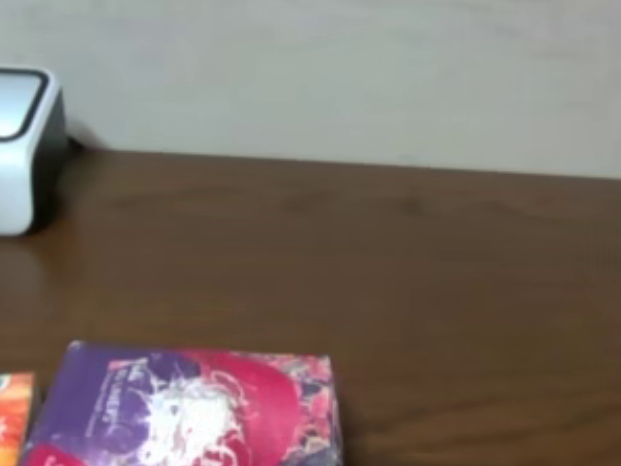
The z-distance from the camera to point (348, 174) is 58.8 cm.
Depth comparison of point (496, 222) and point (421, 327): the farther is point (496, 222).
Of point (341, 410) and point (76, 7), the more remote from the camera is point (76, 7).
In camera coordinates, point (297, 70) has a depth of 56.1 cm.
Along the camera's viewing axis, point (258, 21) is 54.1 cm out.
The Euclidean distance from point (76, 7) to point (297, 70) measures 18.1 cm.
